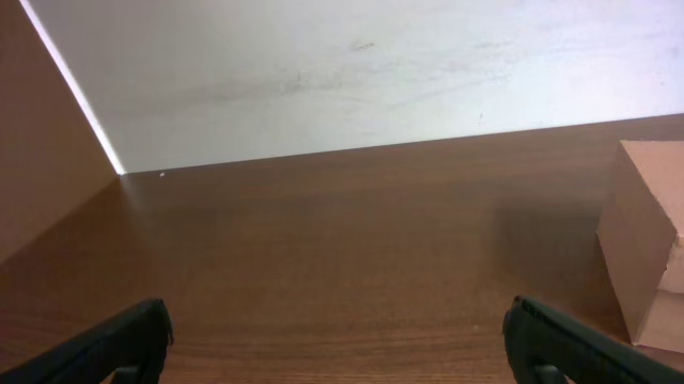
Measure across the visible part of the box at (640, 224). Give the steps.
Real size ≈ 15.8 cm
Opposite edges: (640, 142), (640, 344)
Size in the image = 344 - 142 = 202 px
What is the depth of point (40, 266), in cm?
45.5
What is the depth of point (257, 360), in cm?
28.1
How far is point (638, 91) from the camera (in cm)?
53.9
